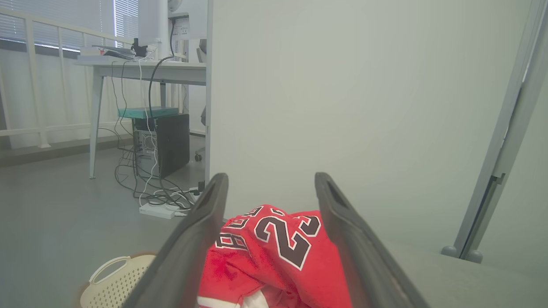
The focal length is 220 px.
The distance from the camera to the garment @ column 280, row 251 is 10.0 in.
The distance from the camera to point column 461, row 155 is 24.4 in.
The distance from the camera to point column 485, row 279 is 13.7 in.
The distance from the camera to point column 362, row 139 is 28.4 in.
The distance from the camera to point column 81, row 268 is 31.3 in.
